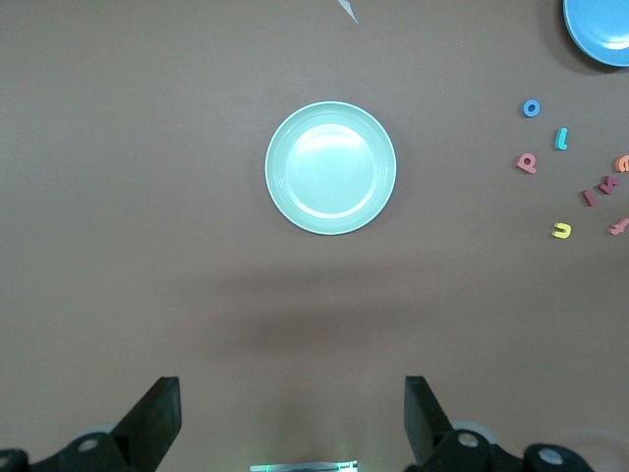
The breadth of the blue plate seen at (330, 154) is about 8 inches.
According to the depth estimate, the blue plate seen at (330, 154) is 23 inches from the camera.
